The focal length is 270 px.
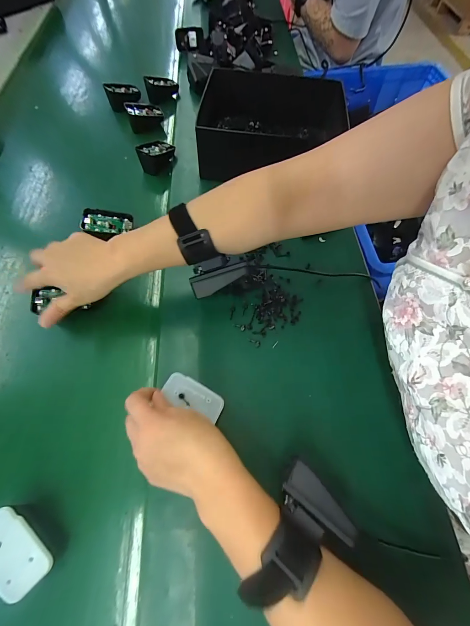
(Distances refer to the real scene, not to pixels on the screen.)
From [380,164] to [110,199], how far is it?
1.478 meters

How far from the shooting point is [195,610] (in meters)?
0.239

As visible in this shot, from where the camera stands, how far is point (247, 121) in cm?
50.8

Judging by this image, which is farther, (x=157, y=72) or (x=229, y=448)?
(x=157, y=72)

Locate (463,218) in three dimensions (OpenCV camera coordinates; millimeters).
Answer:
(153, -64, 184)

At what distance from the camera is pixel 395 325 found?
0.788 feet

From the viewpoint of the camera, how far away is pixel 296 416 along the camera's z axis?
31.3 cm

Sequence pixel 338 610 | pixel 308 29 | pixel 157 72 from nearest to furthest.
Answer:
pixel 338 610 < pixel 308 29 < pixel 157 72

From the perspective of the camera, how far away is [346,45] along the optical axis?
0.681 meters

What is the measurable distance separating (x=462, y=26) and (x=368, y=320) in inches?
96.38

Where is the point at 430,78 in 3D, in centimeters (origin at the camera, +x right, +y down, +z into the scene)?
(50.3, -60.3, 70.1)

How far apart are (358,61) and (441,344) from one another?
0.876 meters

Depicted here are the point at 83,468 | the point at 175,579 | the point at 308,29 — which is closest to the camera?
the point at 175,579

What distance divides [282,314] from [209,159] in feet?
0.916

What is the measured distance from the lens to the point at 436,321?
0.211m

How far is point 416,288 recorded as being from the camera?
21.4 cm

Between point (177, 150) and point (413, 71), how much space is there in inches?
25.99

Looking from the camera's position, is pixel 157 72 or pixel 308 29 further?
pixel 157 72

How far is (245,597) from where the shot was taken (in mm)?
198

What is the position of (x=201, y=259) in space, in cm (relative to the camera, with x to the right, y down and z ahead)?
(-3.6, -5.8, 29.5)

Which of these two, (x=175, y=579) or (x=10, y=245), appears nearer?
(x=175, y=579)

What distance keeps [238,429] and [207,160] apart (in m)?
0.402

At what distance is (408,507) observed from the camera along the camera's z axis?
0.912ft
